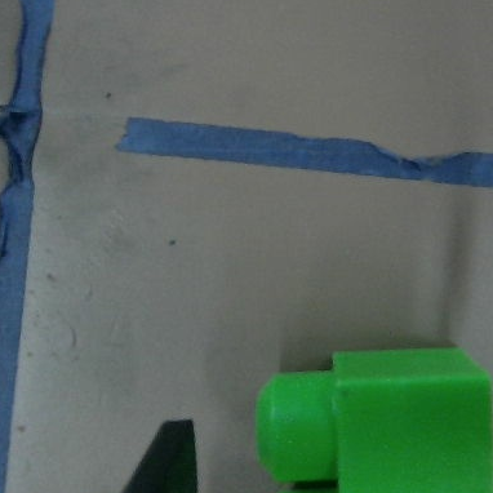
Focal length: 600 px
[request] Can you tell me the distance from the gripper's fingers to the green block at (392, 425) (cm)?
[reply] 2.0 centimeters
